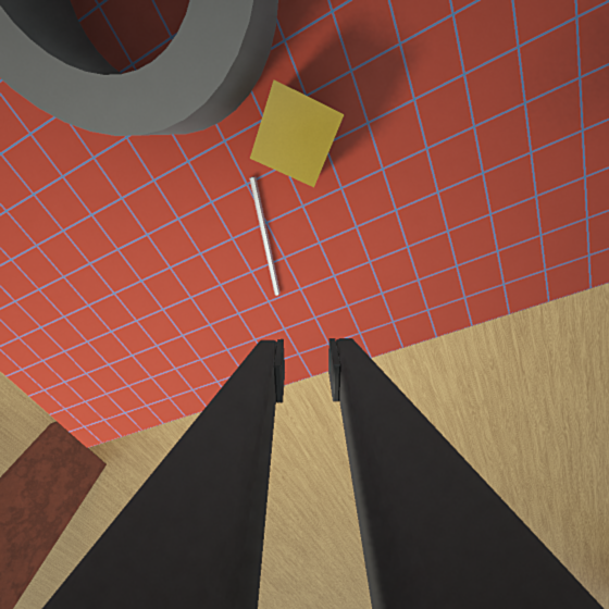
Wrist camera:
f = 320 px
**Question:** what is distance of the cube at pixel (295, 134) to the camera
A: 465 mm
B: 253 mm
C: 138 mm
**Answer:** C

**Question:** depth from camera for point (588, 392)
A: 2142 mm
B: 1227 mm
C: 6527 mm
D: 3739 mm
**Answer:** B

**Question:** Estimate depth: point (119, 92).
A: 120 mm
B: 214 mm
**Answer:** A

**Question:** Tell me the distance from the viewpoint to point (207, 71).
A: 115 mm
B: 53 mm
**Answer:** A

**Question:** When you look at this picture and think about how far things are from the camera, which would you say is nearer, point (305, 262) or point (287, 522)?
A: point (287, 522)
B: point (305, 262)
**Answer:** B

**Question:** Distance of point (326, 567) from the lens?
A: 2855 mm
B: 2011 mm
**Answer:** B

